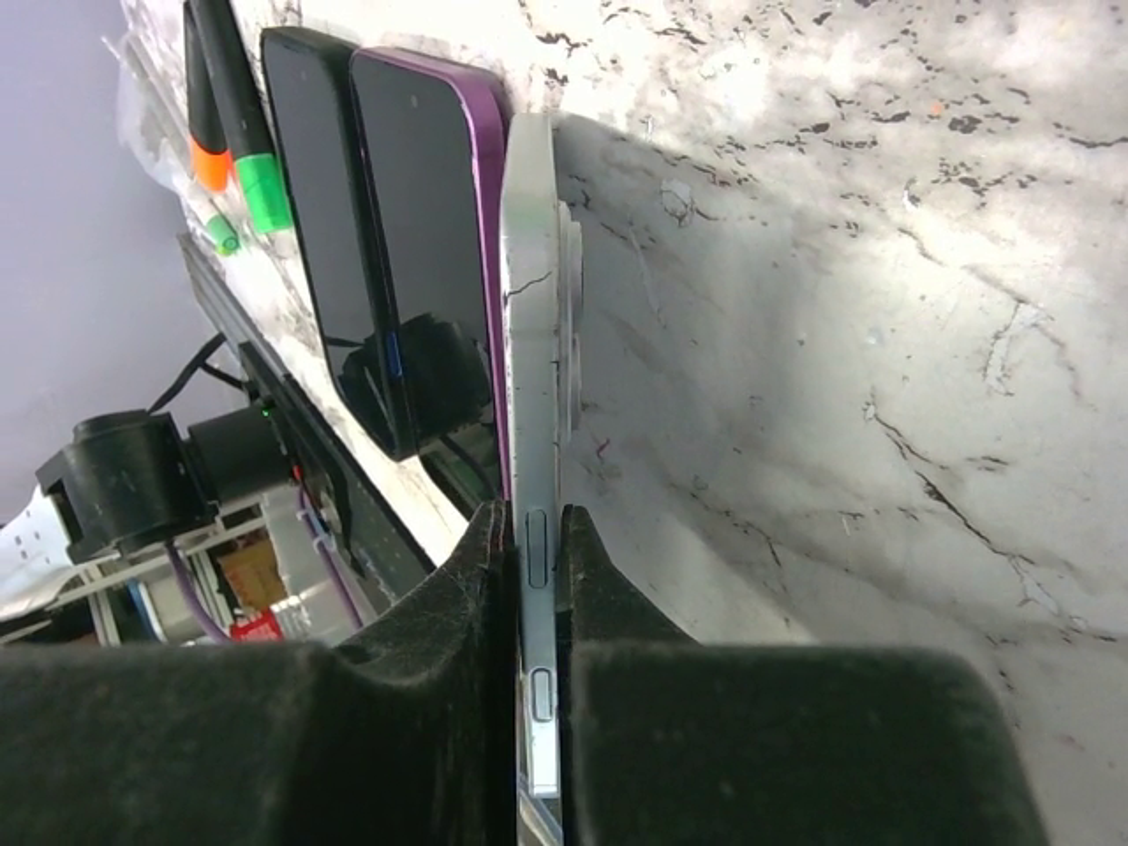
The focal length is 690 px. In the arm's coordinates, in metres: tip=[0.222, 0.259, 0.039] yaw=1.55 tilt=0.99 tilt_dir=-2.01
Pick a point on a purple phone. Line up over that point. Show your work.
Purple phone: pixel (425, 265)
Spot straight below the gripper: (634, 477)
Offset right in the image ≈ -0.077 m
Offset up in the image ≈ 0.035 m
Image right, in the arm's axes = (cos(yaw), sin(yaw)) = (cos(1.55), sin(1.55)) = (0.021, 1.000)
Image up, in the arm's axes = (-sin(yaw), cos(yaw)) = (-1.000, 0.021)
Move = offset right * image right + offset up * image up = -0.077 * (0.021, 1.000) + 0.035 * (-1.000, 0.021) = (-0.037, -0.076) m
Goal = tip + move = (0.222, 0.259) + (-0.037, -0.076) = (0.185, 0.183) m
Distance to move = sqrt((-0.037)^2 + (-0.076)^2) = 0.085 m
Lined up before the move (within 0.02 m)? 0.085 >= 0.02, so no
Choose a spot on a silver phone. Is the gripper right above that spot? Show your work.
Silver phone: pixel (533, 353)
Spot straight below the gripper: (634, 477)
Offset right in the image ≈ 0.028 m, after correcting for the viewing angle (in raw pixels, the point is left of the landing spot)
Offset up in the image ≈ 0.054 m
Image right, in the arm's axes = (cos(yaw), sin(yaw)) = (cos(1.55), sin(1.55)) = (0.021, 1.000)
Image up, in the arm's axes = (-sin(yaw), cos(yaw)) = (-1.000, 0.021)
Move = offset right * image right + offset up * image up = 0.028 * (0.021, 1.000) + 0.054 * (-1.000, 0.021) = (-0.053, 0.029) m
Goal = tip + move = (0.222, 0.259) + (-0.053, 0.029) = (0.169, 0.288) m
Distance to move = sqrt((-0.053)^2 + 0.029^2) = 0.060 m
Lined up (within 0.02 m)? 0.060 >= 0.02, so no
